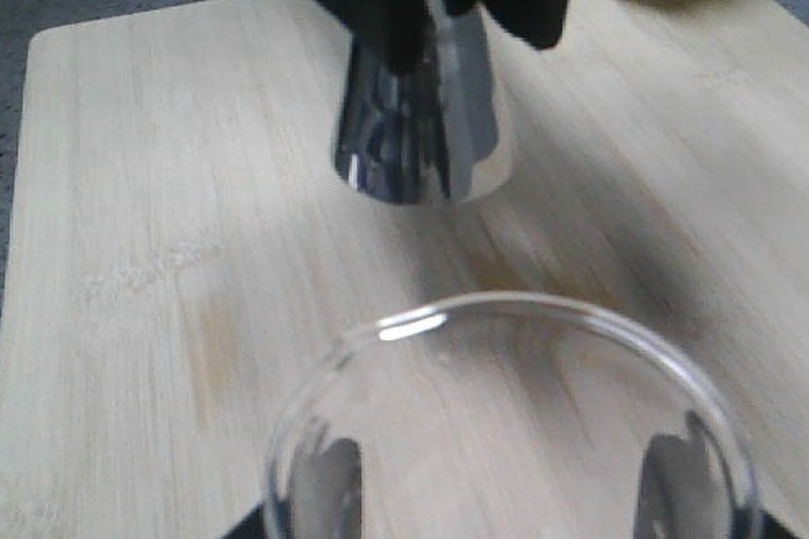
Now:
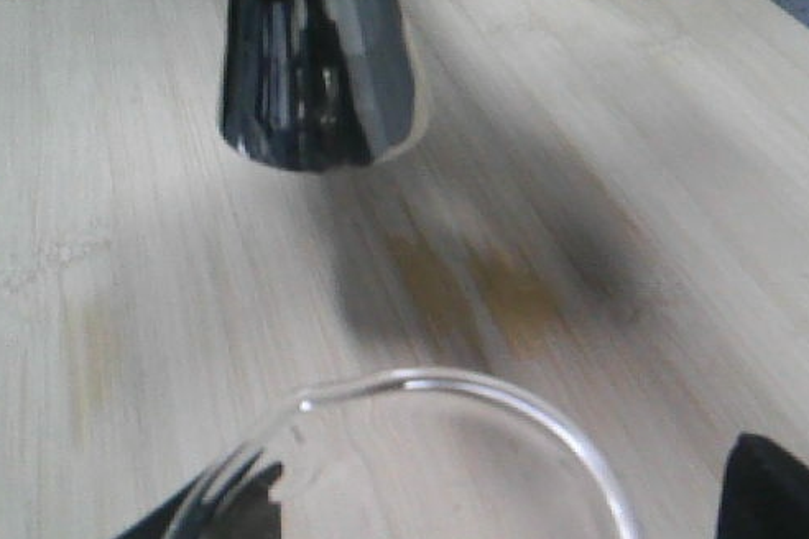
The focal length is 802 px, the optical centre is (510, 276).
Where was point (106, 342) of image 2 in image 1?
[221, 341]
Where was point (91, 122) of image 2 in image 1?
[193, 139]
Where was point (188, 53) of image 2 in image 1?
[278, 76]
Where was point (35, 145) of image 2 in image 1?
[144, 159]
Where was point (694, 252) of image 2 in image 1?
[752, 274]
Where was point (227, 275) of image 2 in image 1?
[325, 283]
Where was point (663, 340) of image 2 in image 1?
[724, 355]
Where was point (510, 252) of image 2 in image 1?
[581, 269]
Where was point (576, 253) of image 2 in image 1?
[642, 273]
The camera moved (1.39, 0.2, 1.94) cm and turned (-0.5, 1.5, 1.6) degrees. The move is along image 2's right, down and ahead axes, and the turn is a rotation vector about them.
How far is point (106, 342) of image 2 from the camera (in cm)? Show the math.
Match in image 1: (221, 341)
Lens distortion: small
Corrected for the turn = (221, 341) rotated by (0.5, -1.5, -1.6) degrees = (199, 343)
Parallax in x = 199 - 106 = 93 px
Pixels from centre = 199 - 510 = -311 px
Depth = (focal length * move right - pixels from centre * move ahead) / parallax = (802 * 1.39 - (-311) * 1.94) / 93 = (1114.78 - (-603.34)) / 93 = 1718.12 / 93 = 18.5 cm
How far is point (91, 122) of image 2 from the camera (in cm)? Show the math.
Match in image 1: (193, 139)
Lens distortion: small
Corrected for the turn = (193, 139) rotated by (0.5, -1.5, -1.6) degrees = (164, 140)
Parallax in x = 164 - 91 = 73 px
Pixels from centre = 164 - 510 = -346 px
Depth = (focal length * move right - pixels from centre * move ahead) / parallax = (802 * 1.39 - (-346) * 1.94) / 73 = (1114.78 - (-671.24)) / 73 = 1786.02 / 73 = 24.5 cm
